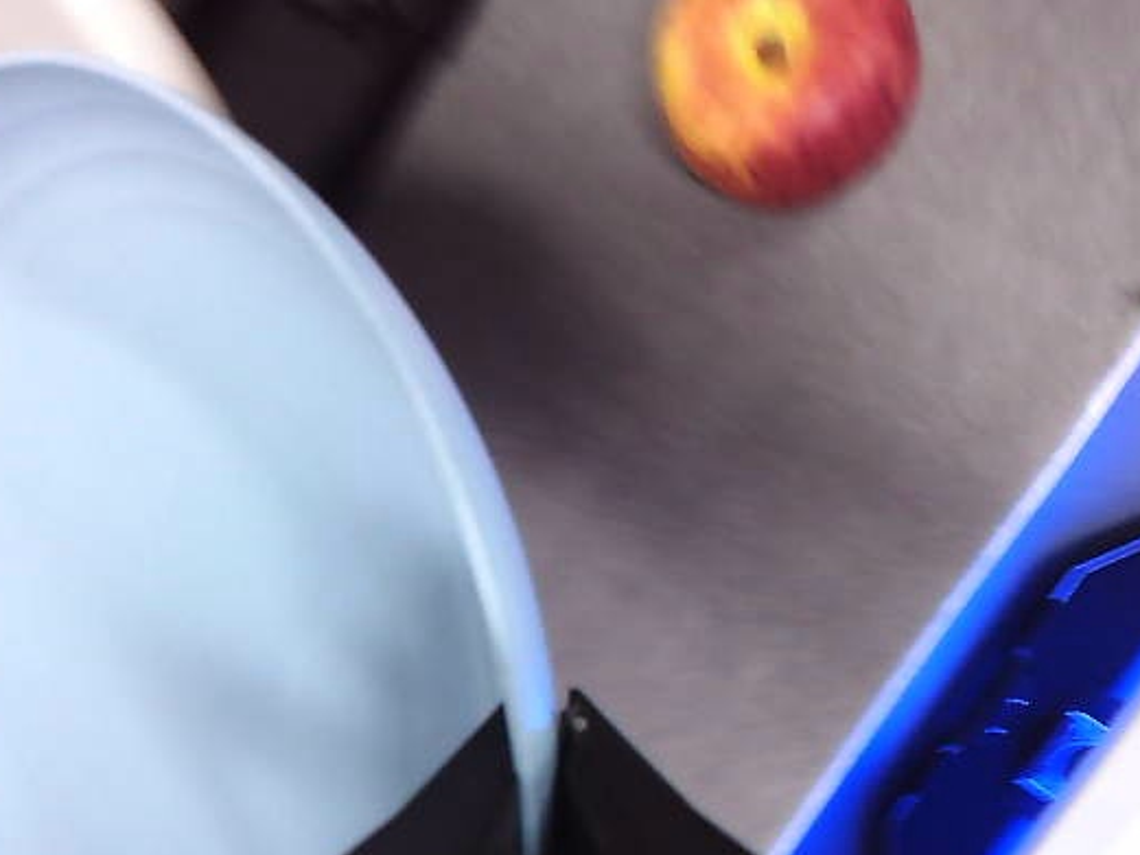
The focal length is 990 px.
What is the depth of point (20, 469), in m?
0.205
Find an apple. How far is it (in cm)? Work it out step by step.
Position in the image: (786, 92)
Edge pixels: (657, 103), (913, 103)
Size in the image = 913 − 657 = 256 px
Physical size ≈ 7.5 cm
Distance = focal length × physical size / size in the image = 990 × 7.5 / 256 = 29.0 cm
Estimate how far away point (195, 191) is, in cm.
15.6
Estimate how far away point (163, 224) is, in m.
0.164
